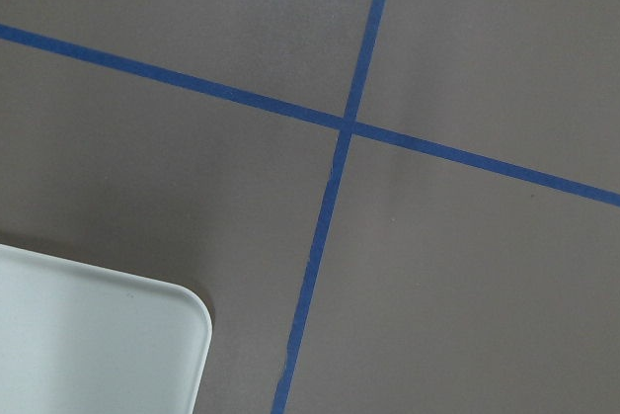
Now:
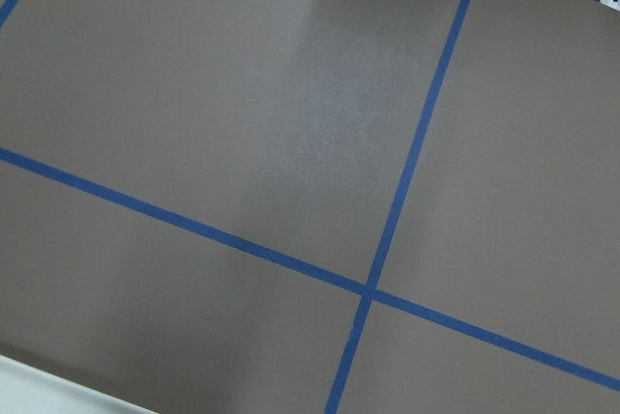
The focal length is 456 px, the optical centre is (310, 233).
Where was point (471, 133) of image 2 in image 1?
out of view
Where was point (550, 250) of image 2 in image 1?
[553, 58]
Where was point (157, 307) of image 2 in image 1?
[111, 164]
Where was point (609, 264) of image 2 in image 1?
out of view
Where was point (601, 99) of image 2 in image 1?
out of view
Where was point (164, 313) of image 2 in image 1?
[120, 170]
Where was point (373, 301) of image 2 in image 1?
[353, 135]
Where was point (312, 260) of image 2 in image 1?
[279, 95]
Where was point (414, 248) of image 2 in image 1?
[396, 70]
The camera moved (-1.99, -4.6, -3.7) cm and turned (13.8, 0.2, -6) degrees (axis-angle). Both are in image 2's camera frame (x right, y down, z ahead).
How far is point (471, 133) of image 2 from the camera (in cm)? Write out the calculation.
In image 1: out of view, so can't triangulate
Depth ~ 45.3 cm
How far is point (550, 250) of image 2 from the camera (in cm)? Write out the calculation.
In image 1: (553, 58)
Lens distortion: small
Corrected for the turn = (553, 58) rotated by (-13.8, -0.2, 6) degrees = (549, 200)
Disparity in y = 200 - 250 = -50 px
Pixels from centre = 200 - 233 = -33 px
Depth = (focal length * move down - pixels from centre * move ahead) / disparity = (456 * (-4.6) - (-33) * (-3.7)) / (-50) = (-2097.6 - 122.1) / (-50) = -2219.7 / (-50) = 44.4 cm
